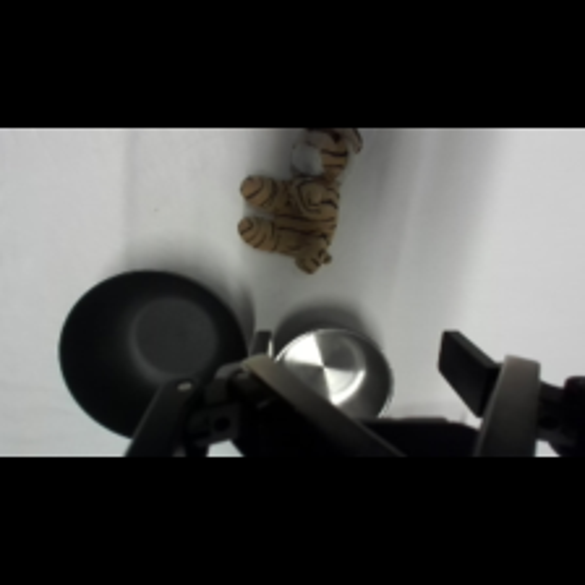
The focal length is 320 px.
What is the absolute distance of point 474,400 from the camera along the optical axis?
12.3cm

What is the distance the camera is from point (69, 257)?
0.334 meters

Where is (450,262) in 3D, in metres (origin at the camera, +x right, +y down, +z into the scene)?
(0.179, -0.039, 0.360)

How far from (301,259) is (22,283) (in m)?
0.300

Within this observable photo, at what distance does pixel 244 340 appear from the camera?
12.38 inches

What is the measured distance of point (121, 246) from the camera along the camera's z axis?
1.099 ft

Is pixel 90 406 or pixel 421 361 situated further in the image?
pixel 421 361

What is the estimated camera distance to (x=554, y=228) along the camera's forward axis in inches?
14.11

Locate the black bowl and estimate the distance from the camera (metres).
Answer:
(144, 343), 0.355 metres

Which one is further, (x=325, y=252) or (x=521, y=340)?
(x=521, y=340)

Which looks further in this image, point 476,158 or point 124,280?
point 476,158

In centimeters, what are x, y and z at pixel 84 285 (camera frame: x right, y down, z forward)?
(-22.6, -1.1, 34.2)

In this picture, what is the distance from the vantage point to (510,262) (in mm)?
364

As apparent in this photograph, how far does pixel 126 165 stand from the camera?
31.7cm

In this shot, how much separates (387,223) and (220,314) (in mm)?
207

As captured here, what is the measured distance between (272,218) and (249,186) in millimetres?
41

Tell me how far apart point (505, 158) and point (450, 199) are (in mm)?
70

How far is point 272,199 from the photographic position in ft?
0.989

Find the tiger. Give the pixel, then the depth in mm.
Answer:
[293,210], 301 mm
